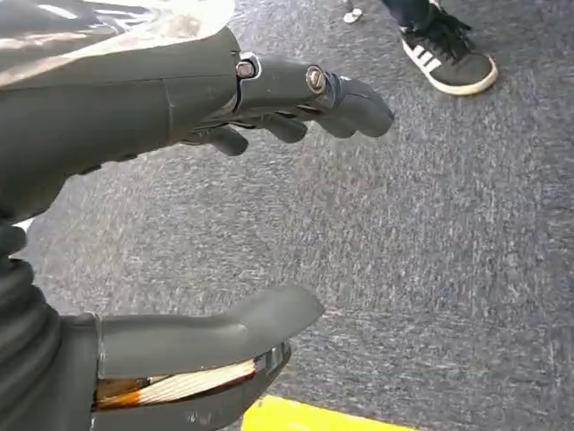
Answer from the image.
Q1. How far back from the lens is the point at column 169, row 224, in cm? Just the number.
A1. 113

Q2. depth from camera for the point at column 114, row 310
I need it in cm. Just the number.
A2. 108

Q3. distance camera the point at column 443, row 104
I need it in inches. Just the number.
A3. 32

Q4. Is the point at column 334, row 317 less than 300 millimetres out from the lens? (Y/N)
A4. N

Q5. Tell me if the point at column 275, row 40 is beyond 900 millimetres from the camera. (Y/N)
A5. Y

